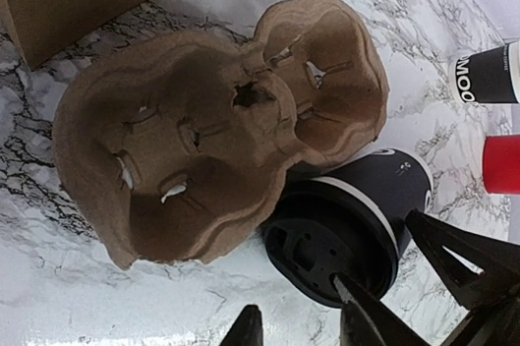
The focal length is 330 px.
From the camera's view, relative to the cup, the brown cardboard carrier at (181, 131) is on the left.
Vertical direction in the photo, the cup to the brown cardboard carrier: down.
the depth move for the brown cardboard carrier to reach the cup, relative to the camera, is farther
